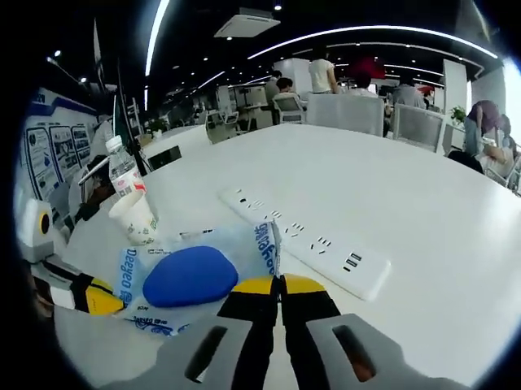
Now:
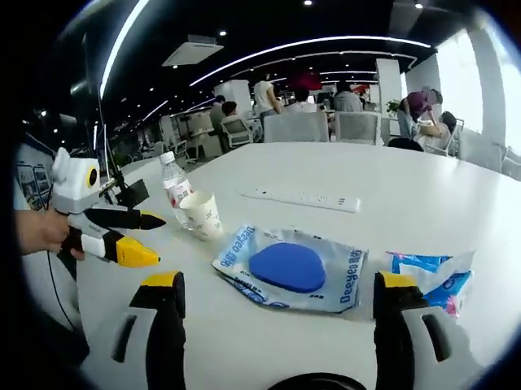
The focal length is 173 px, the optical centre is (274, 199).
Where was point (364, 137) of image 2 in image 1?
[424, 141]
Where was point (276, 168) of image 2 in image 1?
[291, 161]
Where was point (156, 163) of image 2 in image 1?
[196, 132]
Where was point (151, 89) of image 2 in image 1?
[205, 59]
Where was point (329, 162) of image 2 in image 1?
[370, 167]
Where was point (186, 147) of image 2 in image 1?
[237, 119]
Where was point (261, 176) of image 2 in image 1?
[263, 170]
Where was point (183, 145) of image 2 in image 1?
[235, 116]
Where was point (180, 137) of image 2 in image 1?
[236, 108]
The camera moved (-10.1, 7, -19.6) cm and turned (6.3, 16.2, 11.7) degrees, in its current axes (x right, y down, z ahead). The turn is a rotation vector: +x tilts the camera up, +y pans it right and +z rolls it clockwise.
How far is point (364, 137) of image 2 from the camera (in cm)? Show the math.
Match in image 1: (424, 141)
Lens distortion: too large to triangulate
Depth by eye: about 144.7 cm
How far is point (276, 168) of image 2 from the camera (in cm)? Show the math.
Match in image 1: (291, 161)
Lens distortion: small
Corrected for the turn = (291, 161) rotated by (-6.3, -16.2, -11.7) degrees = (236, 182)
Shift in x = 236 - 276 = -40 px
Pixels from centre = 236 - 274 = -38 px
Depth = (focal length * move right - pixels from centre * move ahead) / shift = (173 * (-10.1) - (-38) * (-19.6)) / (-40) = (-1747.3 - 744.8) / (-40) = -2492.1 / (-40) = 62.3 cm
